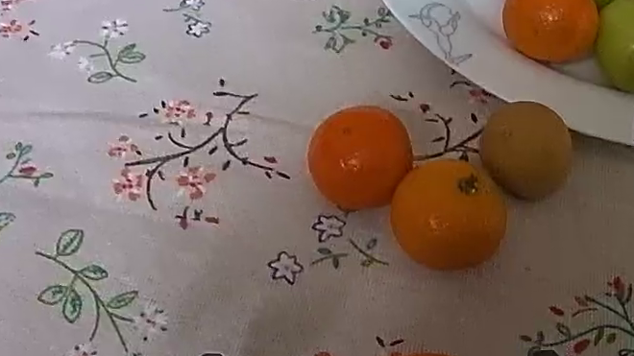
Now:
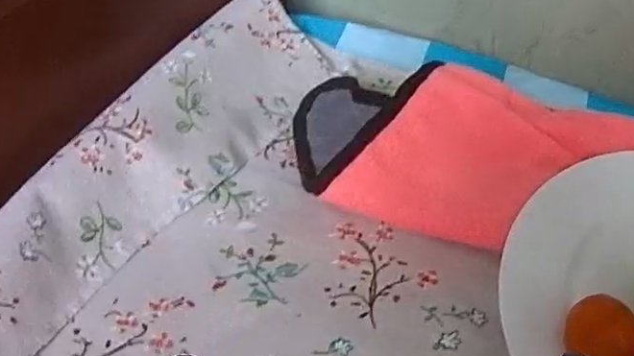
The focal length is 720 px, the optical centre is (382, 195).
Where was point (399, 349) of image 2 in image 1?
[254, 0]
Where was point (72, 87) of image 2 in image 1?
out of view
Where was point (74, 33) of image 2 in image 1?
out of view
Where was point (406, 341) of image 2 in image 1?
out of view
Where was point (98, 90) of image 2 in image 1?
out of view
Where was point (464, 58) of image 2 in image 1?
out of view
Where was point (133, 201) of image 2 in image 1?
out of view
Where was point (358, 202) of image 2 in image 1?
out of view
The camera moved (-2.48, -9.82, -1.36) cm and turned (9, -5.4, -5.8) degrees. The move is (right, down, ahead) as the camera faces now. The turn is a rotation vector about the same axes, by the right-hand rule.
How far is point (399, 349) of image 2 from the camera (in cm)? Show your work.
Match in image 1: (254, 0)
Lens distortion: too large to triangulate
Depth by eye ≈ 29.0 cm
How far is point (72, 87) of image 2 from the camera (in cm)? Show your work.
Match in image 1: out of view, so can't triangulate
Depth by eye ≈ 31.2 cm
